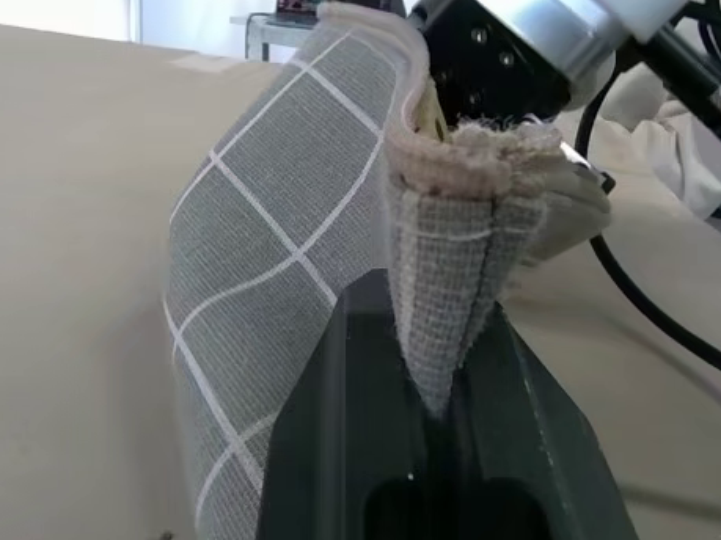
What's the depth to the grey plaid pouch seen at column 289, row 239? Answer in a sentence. The camera is separated from the grey plaid pouch seen at column 289, row 239 by 11.9 centimetres.
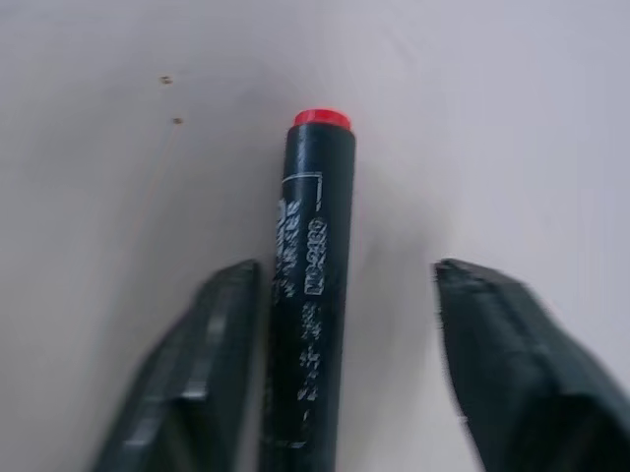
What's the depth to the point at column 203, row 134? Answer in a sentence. The camera is separated from the point at column 203, row 134 by 11.1 centimetres.
